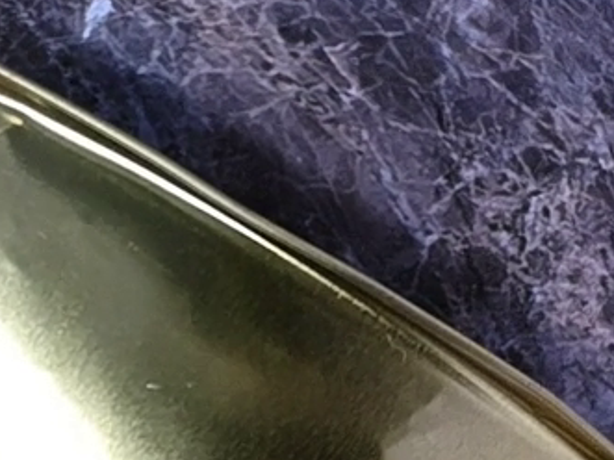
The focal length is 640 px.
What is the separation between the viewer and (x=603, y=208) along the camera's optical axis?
109mm

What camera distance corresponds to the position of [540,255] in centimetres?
10.8

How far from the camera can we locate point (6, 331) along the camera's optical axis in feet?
0.334

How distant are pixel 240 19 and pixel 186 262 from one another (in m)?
0.043

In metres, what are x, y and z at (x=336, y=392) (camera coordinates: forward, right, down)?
(0.105, 0.005, 0.027)

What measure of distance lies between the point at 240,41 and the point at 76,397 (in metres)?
0.068

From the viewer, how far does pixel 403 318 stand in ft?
0.334

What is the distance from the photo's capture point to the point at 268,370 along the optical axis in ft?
0.341

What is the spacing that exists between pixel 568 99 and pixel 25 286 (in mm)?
102

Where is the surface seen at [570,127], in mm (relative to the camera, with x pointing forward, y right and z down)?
(108, 48, -19)

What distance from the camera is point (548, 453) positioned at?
0.106 m

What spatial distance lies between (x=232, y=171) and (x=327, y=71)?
2.4 cm

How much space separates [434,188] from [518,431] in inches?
1.77

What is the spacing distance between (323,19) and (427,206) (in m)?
0.036

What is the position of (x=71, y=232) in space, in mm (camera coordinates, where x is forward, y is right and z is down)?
(102, -40, 0)

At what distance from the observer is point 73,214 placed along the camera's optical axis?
10.2 cm

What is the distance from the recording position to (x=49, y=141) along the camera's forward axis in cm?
10.2

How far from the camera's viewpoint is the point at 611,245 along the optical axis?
0.109 m
